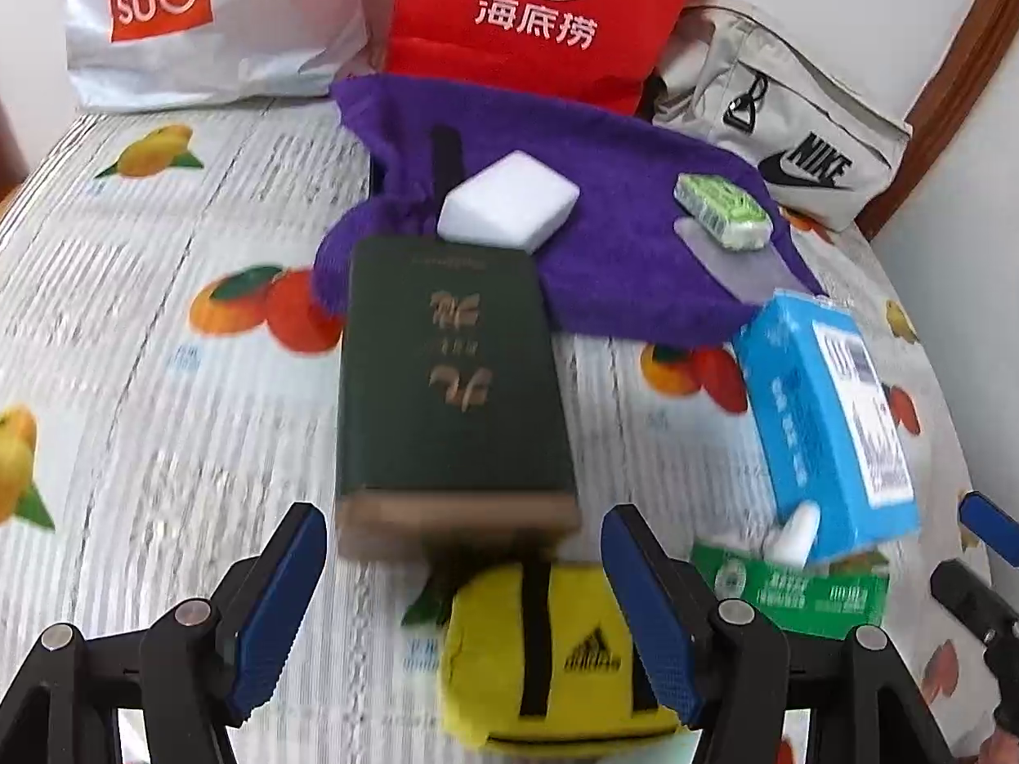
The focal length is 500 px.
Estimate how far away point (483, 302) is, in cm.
18.9
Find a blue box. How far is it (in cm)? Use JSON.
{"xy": [833, 451], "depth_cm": 20.7}
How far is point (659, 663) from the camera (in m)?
0.075
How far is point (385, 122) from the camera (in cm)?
29.7
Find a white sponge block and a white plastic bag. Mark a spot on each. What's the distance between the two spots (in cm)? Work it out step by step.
White sponge block: pixel (515, 204), depth ≈ 26.6 cm
White plastic bag: pixel (193, 1), depth ≈ 21.7 cm
Difference across the image ≈ 24.9 cm
Depth difference = 26.6 - 21.7 = 4.9 cm
Straight-line distance = √(difference across the image² + depth difference²) = √(24.9² + 4.9²) = 25.4 cm
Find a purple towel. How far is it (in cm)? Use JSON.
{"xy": [642, 292], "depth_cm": 25.3}
